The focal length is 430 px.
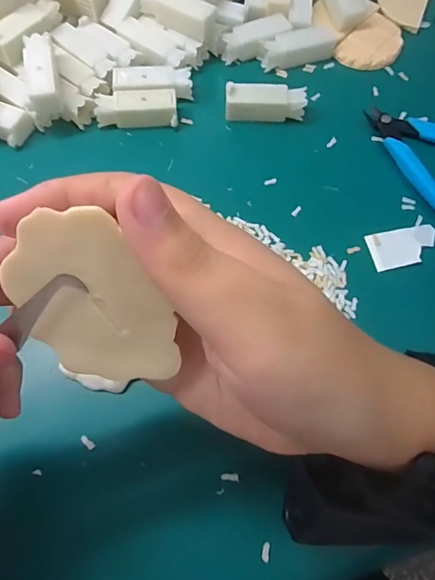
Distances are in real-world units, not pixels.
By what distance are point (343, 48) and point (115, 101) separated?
199mm

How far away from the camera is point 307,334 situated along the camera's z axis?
4.84 inches

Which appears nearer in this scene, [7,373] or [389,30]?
[7,373]

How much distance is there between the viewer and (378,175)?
324 millimetres

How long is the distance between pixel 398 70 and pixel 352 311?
0.23 m

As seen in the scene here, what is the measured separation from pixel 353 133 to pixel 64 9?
252mm

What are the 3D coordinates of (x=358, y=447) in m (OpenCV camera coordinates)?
(0.047, 0.053, 0.144)

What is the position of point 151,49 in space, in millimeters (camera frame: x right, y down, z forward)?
(-53, -192, 344)

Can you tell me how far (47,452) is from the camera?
239 millimetres

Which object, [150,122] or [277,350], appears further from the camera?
[150,122]

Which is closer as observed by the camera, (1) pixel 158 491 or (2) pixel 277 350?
(2) pixel 277 350

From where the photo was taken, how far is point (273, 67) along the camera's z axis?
0.36m

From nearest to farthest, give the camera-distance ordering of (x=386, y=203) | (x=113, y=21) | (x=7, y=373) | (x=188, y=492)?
(x=7, y=373) → (x=188, y=492) → (x=386, y=203) → (x=113, y=21)

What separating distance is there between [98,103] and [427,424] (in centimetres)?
30.1

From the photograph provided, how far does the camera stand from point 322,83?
36.0 cm

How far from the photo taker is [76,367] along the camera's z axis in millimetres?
154

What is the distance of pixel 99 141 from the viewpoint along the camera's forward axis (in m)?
0.33

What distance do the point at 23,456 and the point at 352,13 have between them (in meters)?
0.42

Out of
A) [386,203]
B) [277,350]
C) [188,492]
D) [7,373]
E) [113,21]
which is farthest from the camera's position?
[113,21]

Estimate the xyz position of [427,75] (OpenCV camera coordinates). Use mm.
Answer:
(178, -182, 368)

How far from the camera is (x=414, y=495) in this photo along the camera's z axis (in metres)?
0.16

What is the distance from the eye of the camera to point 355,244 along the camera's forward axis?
299 millimetres

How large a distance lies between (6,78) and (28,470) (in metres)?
0.28
